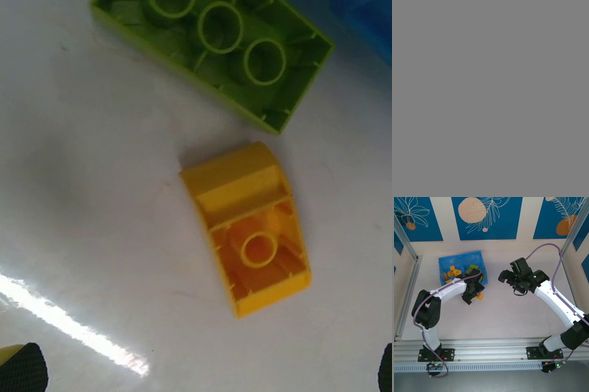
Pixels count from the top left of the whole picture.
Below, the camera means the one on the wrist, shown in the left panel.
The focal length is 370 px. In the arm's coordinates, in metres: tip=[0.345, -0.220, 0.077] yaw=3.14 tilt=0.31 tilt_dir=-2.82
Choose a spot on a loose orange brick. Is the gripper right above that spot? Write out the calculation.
Loose orange brick: at (250, 237)
Where the gripper would land: (166, 265)
Gap right in the picture ≈ 0.026 m
Gap up in the picture ≈ 0.017 m
Picture right, in the arm's axes = (cos(yaw), sin(yaw)) = (cos(3.14), sin(3.14)) = (-1.000, 0.002)
Picture up, in the arm's axes = (-sin(yaw), cos(yaw)) = (-0.002, -1.000)
Move = gap right * picture right + gap up * picture up = 0.026 * (-1.000, 0.002) + 0.017 * (-0.002, -1.000) = (-0.026, -0.017) m
Goal = tip + move = (0.345, -0.220) + (-0.026, -0.017) = (0.319, -0.237) m
Distance to move = sqrt((-0.026)^2 + (-0.017)^2) = 0.031 m
Lined up (within 0.02 m)? 0.031 >= 0.02, so no
